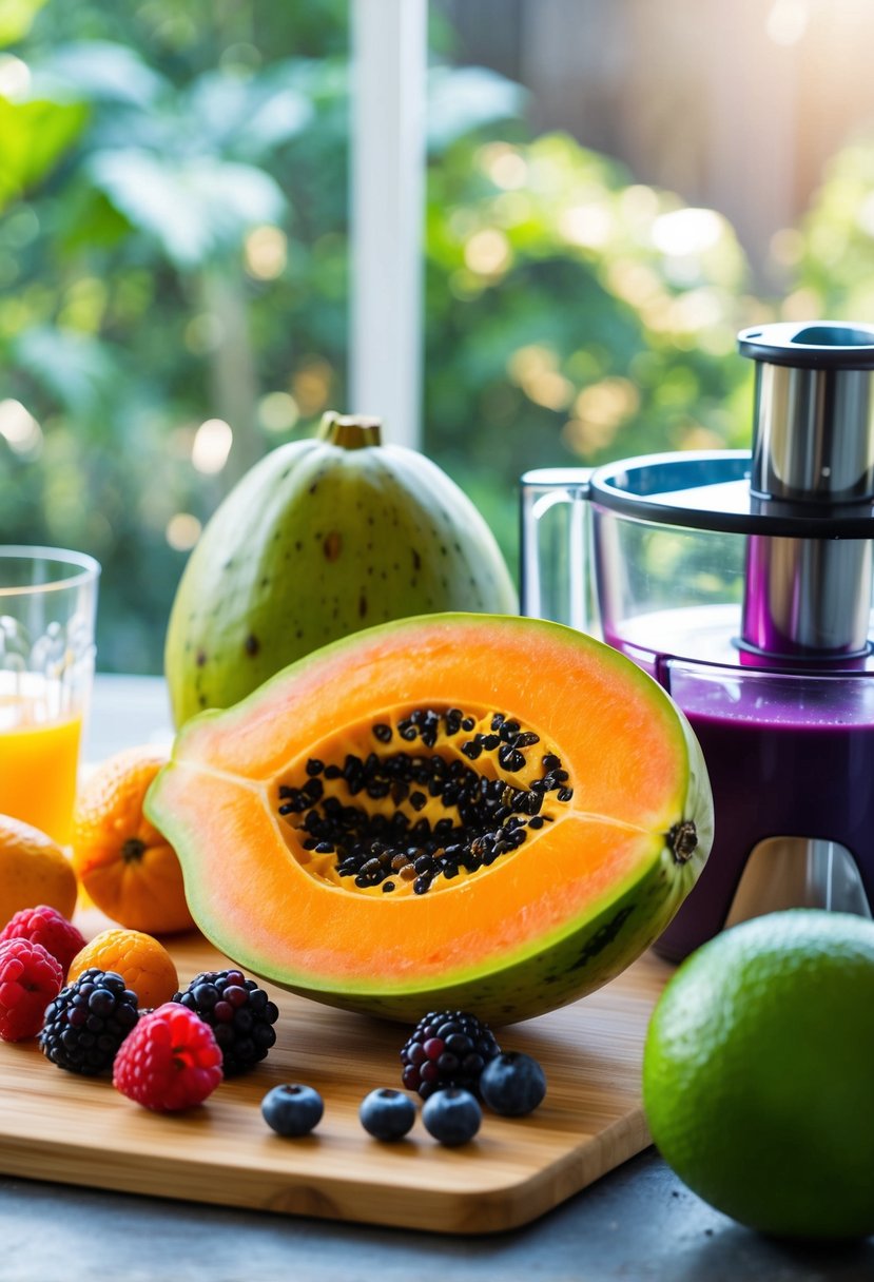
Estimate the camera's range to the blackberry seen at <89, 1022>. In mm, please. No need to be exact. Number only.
650
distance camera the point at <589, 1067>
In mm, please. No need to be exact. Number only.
667
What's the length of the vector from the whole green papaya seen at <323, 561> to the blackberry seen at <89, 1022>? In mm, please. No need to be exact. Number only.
189
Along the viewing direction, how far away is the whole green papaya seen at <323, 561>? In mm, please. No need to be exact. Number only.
782
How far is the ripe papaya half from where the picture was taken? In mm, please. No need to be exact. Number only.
704
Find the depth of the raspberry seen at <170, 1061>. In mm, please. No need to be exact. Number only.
627
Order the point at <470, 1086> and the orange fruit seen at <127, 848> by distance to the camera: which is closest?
point at <470, 1086>
